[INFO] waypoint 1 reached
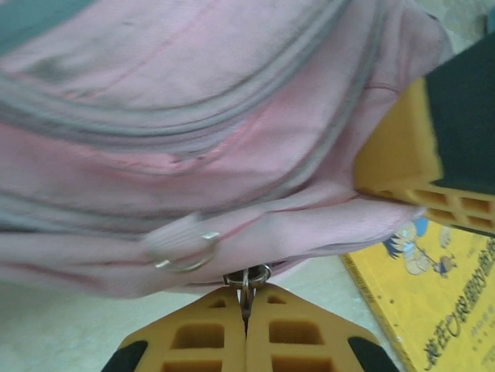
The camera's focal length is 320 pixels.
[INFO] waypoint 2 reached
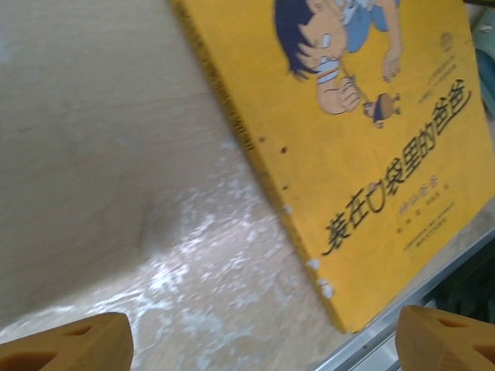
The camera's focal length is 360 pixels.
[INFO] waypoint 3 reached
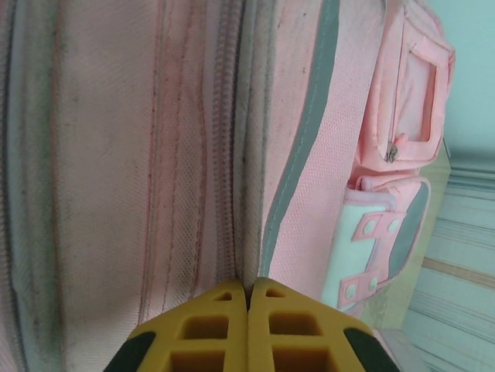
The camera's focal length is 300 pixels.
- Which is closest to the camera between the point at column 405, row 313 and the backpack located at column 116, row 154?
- The backpack located at column 116, row 154.
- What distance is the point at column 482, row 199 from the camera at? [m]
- 0.721 metres.
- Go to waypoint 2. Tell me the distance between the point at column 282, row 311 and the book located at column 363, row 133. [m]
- 0.093 metres.
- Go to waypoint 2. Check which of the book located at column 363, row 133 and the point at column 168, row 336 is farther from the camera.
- The book located at column 363, row 133.
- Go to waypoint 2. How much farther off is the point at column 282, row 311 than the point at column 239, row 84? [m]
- 0.034 metres.
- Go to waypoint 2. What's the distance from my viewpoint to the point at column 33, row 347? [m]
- 0.073 metres.
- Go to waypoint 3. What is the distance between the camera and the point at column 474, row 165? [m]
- 0.764 metres.
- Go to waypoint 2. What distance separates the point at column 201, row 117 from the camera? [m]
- 0.139 metres.
